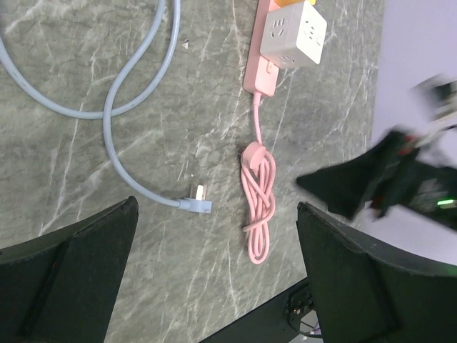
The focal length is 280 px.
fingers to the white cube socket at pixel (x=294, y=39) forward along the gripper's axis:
26cm
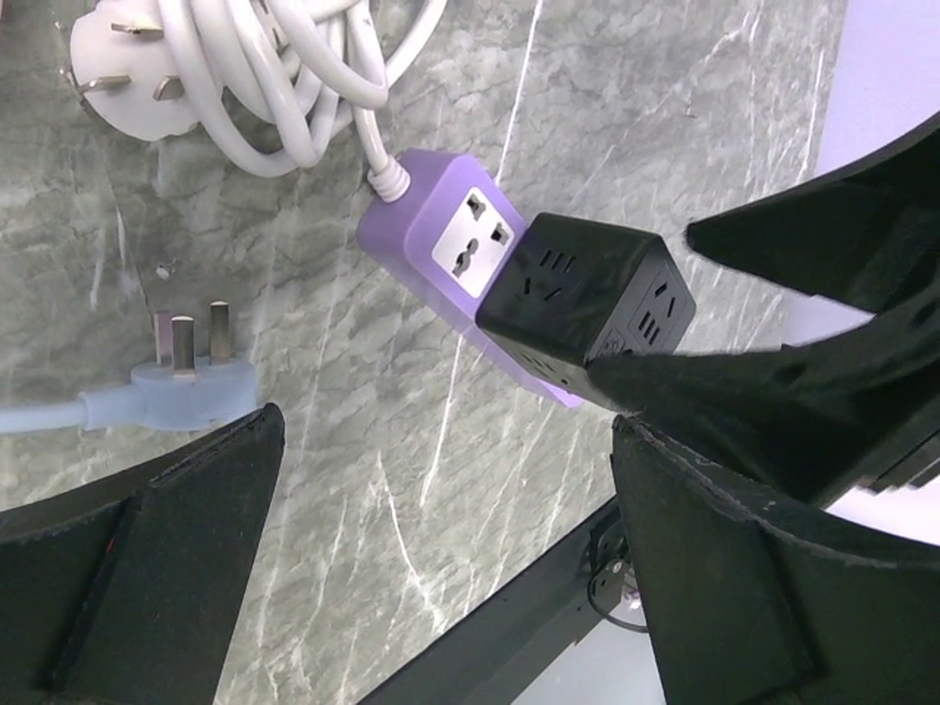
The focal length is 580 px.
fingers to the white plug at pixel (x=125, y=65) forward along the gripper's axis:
7cm
